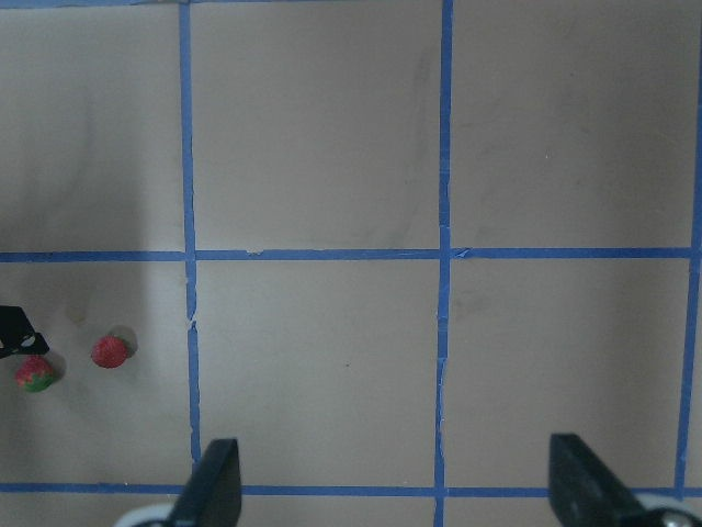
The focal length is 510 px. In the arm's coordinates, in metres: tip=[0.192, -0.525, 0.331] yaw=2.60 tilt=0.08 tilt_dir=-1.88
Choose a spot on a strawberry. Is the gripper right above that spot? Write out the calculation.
Strawberry: pixel (35, 376)
Going straight down, the gripper lands at: (375, 314)
Error right in the picture ≈ -0.321 m
Error up in the picture ≈ -0.051 m
Picture right, in the arm's axes = (cos(yaw), sin(yaw)) = (cos(2.60), sin(2.60)) = (-0.857, 0.516)
Picture up, in the arm's axes = (-sin(yaw), cos(yaw)) = (-0.516, -0.857)
Move = error right · picture right + error up · picture up = -0.321 · (-0.857, 0.516) + (-0.051) · (-0.516, -0.857) = (0.301, -0.122) m
Goal = tip + move = (0.192, -0.525) + (0.301, -0.122) = (0.493, -0.647) m
Distance to move = √(0.301² + (-0.122)²) = 0.325 m
Lined up (within 0.02 m)? 0.325 ≥ 0.02, so no
